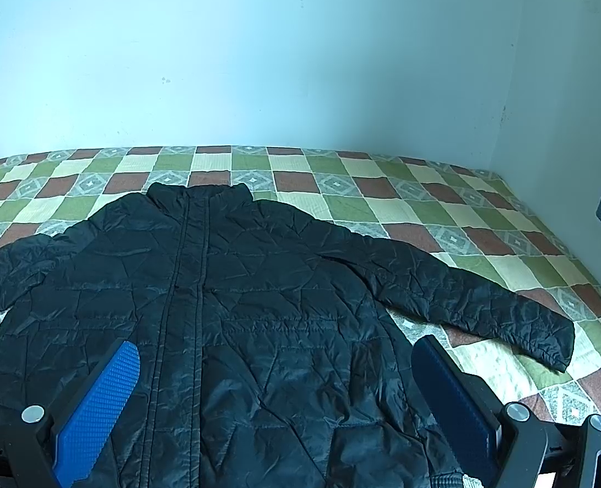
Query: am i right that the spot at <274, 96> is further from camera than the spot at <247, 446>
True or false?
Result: true
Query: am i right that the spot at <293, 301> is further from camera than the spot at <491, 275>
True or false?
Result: false
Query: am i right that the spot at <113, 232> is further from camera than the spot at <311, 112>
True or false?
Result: false
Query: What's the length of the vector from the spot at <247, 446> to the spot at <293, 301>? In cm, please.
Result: about 20.6 centimeters
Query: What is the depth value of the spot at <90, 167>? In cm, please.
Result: about 75.7 centimeters
